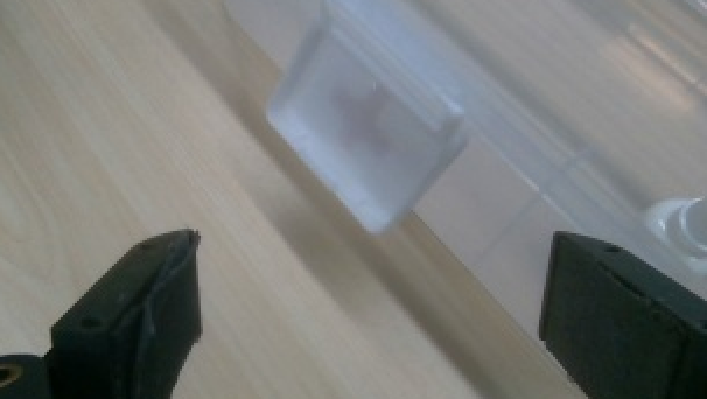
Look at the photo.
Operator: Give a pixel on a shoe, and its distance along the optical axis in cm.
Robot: I can't find the shoe in this picture.
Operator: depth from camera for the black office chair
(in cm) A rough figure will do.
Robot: I can't see the black office chair here.
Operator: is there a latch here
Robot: yes
